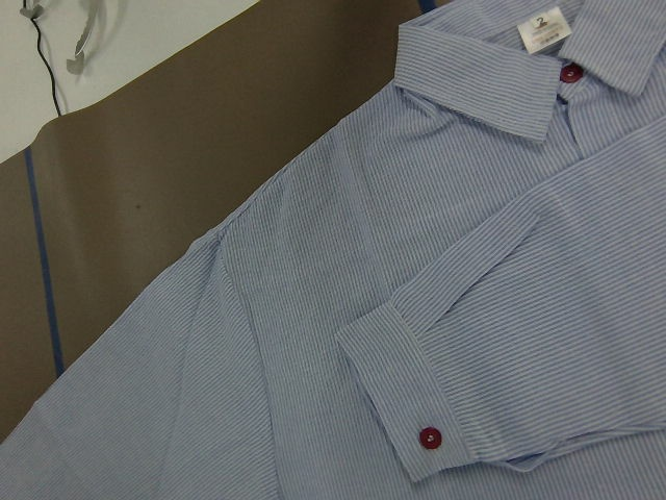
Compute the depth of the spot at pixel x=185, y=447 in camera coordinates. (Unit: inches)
It's roughly 14.4in from the lens.
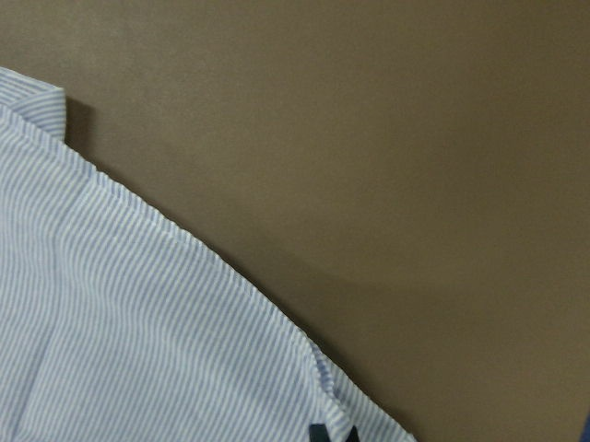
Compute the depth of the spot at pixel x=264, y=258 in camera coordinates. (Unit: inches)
It's roughly 6.9in from the lens.
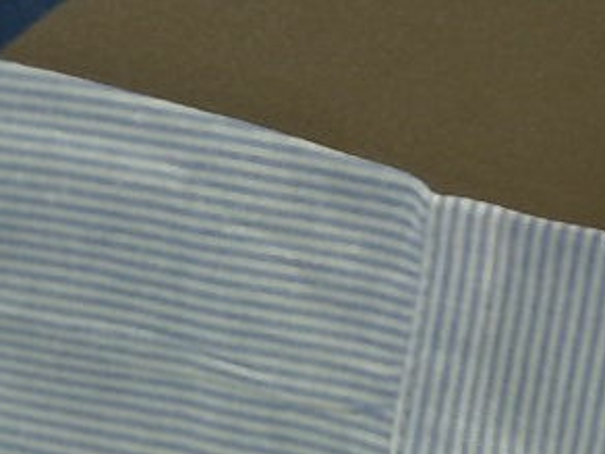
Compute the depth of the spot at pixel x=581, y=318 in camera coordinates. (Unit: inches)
It's roughly 6.0in from the lens.
